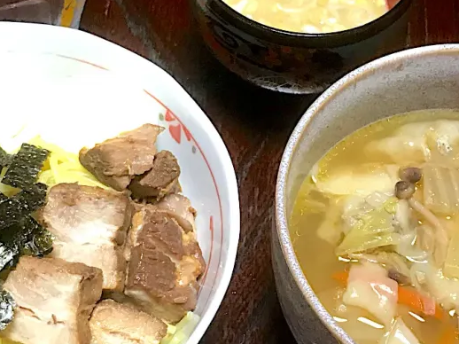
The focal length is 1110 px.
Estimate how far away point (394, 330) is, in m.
0.36
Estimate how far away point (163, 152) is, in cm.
41.3
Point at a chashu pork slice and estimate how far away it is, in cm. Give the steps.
Position in the image: (163, 260)
Edge pixels: (162, 201), (166, 321)
Apparent size = √((166 − 162)² + (321 − 201)²) = 120 px
Real size ≈ 4.2 cm
Depth = focal length × real size ÷ apparent size = 1110 × 4.2 ÷ 120 = 38.9 cm
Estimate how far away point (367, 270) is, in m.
0.37
